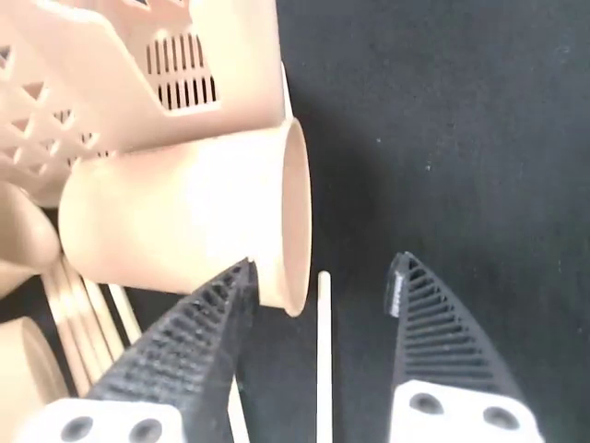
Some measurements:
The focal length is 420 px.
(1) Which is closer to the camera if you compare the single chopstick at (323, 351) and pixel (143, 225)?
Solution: Pixel (143, 225) is nearer.
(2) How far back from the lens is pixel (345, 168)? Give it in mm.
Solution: Somewhere near 207 millimeters.
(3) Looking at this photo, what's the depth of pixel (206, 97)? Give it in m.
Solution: Roughly 0.210 meters.
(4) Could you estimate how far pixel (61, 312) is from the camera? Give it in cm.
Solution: It's roughly 19.2 centimeters from the lens.
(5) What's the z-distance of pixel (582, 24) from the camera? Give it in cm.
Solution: Approximately 21.9 centimeters.
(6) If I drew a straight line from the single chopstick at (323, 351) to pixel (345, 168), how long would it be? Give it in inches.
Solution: Somewhere around 3.4 inches.
